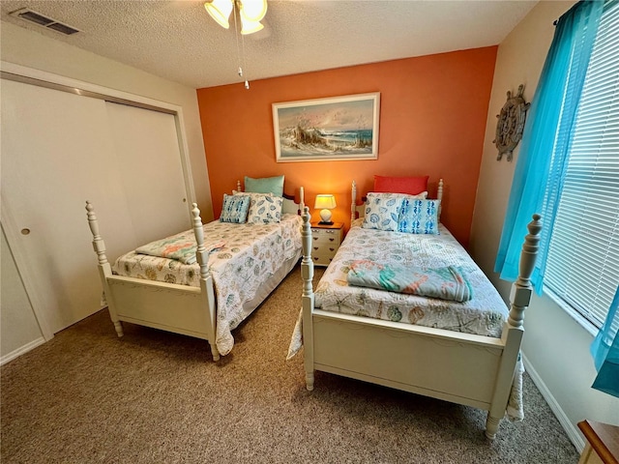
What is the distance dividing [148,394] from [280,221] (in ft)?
6.27

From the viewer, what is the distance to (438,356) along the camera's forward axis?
1213mm

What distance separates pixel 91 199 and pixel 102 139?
596mm

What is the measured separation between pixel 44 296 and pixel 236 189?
7.45ft

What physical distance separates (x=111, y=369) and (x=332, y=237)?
7.55ft

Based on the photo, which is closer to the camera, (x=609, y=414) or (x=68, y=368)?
(x=609, y=414)

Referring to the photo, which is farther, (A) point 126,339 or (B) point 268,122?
(B) point 268,122

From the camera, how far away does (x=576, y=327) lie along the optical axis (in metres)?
1.27

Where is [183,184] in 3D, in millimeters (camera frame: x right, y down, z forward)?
(-1750, -664, 3381)

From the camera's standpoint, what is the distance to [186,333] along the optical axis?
5.88 ft

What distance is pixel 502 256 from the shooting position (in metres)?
1.82

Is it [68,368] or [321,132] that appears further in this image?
[321,132]

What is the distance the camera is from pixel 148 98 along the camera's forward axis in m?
2.79

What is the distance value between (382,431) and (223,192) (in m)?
3.42

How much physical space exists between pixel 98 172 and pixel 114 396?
6.50ft

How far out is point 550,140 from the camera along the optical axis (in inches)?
56.6

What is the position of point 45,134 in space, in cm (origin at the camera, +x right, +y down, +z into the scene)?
(-216, -80, 200)

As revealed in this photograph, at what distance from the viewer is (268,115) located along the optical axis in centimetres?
323

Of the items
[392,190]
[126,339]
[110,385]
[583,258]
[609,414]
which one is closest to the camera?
[609,414]

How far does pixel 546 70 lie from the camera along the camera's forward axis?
1.48 meters

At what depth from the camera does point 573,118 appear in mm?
1299

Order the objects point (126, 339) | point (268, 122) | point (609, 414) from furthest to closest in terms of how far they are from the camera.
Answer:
point (268, 122) → point (126, 339) → point (609, 414)

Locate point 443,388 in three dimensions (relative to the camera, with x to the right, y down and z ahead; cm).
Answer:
(68, 80, 124)
